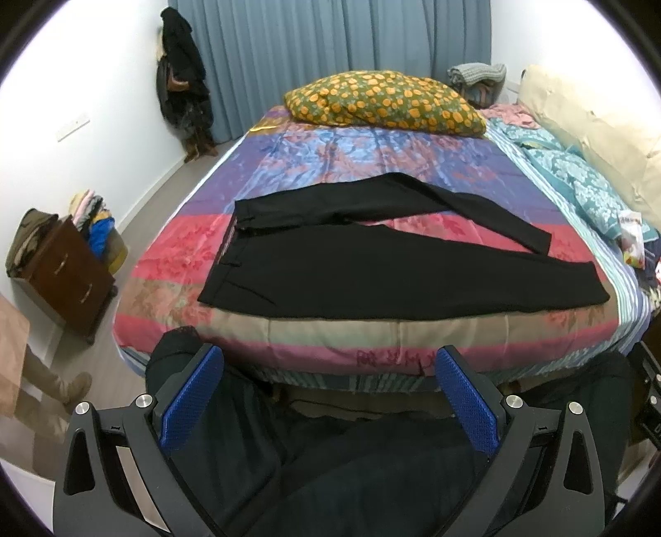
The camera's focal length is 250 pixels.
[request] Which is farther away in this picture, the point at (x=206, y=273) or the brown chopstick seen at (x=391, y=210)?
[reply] I can't answer that: there isn't a brown chopstick in the photo.
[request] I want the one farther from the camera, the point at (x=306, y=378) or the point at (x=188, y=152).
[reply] the point at (x=188, y=152)
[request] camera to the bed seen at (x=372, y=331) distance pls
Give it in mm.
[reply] 364 mm
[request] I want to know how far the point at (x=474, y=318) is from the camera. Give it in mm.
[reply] 356 mm
